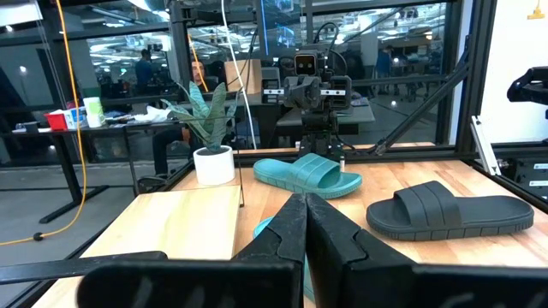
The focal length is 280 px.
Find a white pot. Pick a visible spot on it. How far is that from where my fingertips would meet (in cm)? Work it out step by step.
Where the fingertips would meet: pixel (302, 205), depth ~ 11.0 cm
White pot: pixel (214, 165), depth ~ 66.8 cm
Ahead = object depth - fingertip depth = 66.8 - 11.0 = 55.8 cm
Right of the fingertips ~ -15.9 cm
Down from the fingertips ~ 0.1 cm
Distance = sqrt(ahead**2 + right**2 + down**2) = sqrt(55.8**2 + (-15.9)**2 + 0.1**2) = 58.0 cm
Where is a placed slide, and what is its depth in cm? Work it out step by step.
Pixel: (425, 215)
Edge pixels: (366, 214), (529, 205)
Span in the image = sqrt((529 - 366)**2 + (214 - 205)**2) = 163 px
Physical span ~ 24.4 cm
Distance from the camera = focal length * physical span / span in the image = 280 * 24.4 / 163 = 41.9 cm
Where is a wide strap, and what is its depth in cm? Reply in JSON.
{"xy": [312, 166], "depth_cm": 60.0}
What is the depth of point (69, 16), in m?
3.348
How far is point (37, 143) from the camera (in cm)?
364.6
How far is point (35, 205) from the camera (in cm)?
285.7
